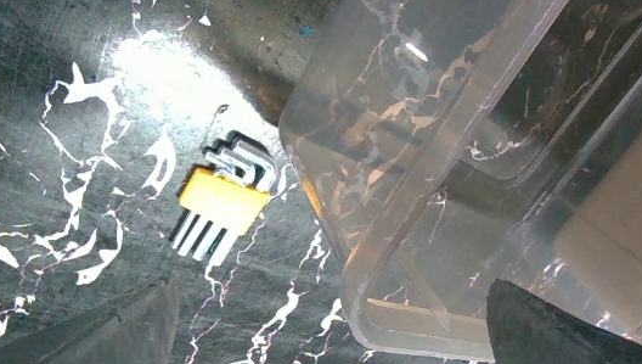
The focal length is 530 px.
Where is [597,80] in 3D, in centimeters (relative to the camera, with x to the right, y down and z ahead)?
(15.2, -5.5, 28.7)

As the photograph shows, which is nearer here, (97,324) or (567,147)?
(97,324)

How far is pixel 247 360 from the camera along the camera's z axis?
29.7 cm

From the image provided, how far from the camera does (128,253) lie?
0.745 feet

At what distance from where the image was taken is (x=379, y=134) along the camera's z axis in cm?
15.1

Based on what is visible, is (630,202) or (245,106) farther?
(630,202)

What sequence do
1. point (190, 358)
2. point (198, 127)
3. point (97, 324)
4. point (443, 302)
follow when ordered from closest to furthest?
point (97, 324)
point (443, 302)
point (198, 127)
point (190, 358)

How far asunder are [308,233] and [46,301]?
0.120 m

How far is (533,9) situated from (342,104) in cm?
7.7

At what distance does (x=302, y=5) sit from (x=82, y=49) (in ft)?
0.257

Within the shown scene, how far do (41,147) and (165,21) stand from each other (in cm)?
6.3

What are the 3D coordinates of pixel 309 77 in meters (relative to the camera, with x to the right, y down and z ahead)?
(-0.004, -0.040, 0.206)

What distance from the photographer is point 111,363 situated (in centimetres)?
10.5

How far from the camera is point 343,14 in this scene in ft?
0.661

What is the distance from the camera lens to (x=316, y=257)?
27.4 centimetres

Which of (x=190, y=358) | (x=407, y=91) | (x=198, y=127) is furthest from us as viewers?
(x=190, y=358)

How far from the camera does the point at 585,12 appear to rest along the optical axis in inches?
10.13

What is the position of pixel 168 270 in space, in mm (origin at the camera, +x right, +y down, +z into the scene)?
(-70, 41, 241)

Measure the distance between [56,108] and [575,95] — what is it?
0.832 ft

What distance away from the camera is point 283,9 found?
199 mm

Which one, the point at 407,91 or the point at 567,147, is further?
the point at 567,147

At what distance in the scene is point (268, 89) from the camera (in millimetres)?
213

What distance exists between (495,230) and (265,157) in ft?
0.556
